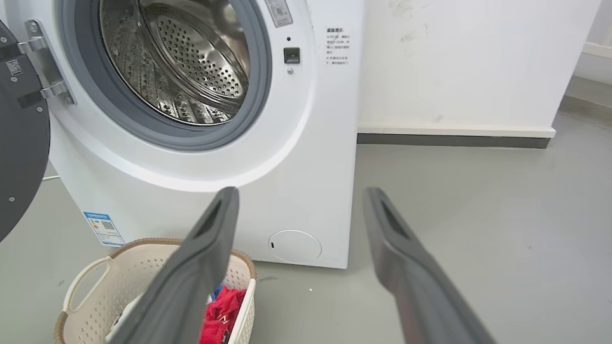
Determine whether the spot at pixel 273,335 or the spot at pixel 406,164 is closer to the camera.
The spot at pixel 273,335.
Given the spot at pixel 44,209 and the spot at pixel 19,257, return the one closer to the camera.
The spot at pixel 19,257.
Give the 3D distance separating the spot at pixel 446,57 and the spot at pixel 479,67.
105 mm.
